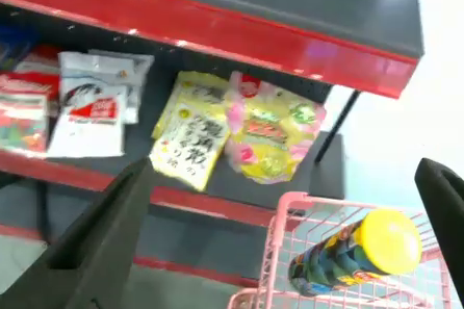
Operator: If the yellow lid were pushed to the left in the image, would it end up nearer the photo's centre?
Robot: yes
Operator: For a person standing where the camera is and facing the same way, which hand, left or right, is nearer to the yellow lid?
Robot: right
